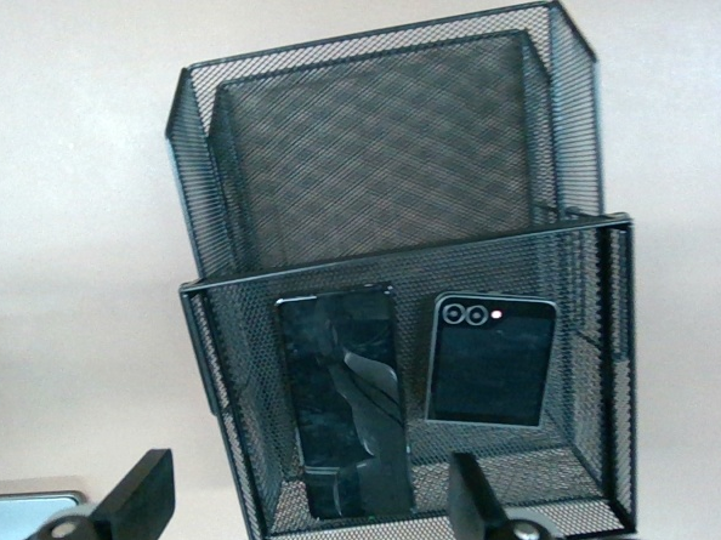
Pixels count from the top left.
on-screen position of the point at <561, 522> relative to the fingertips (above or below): below
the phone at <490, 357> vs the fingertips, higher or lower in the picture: higher
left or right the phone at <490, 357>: right
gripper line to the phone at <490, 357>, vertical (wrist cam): 0.4 inches up
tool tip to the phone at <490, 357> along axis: 4.4 inches
